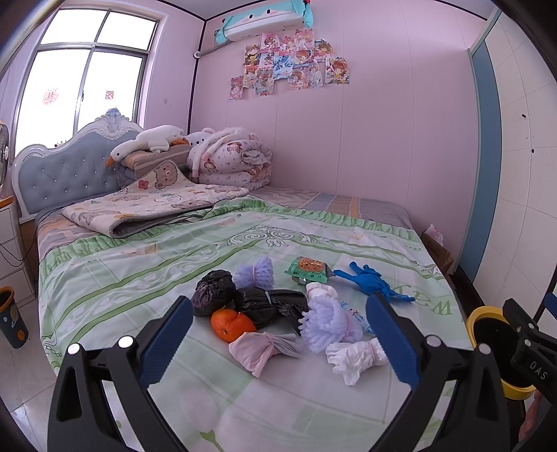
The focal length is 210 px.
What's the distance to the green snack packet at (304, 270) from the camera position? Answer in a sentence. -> The z-distance from the camera to the green snack packet at (304, 270) is 39cm.
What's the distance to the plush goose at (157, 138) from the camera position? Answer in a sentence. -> The z-distance from the camera to the plush goose at (157, 138) is 142cm.
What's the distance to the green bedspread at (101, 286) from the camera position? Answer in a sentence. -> The z-distance from the camera to the green bedspread at (101, 286) is 29cm.
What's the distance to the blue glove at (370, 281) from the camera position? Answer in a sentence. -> The z-distance from the camera to the blue glove at (370, 281) is 36cm.
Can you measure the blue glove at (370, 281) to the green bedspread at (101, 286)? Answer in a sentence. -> The distance separating the blue glove at (370, 281) and the green bedspread at (101, 286) is roughly 51cm.
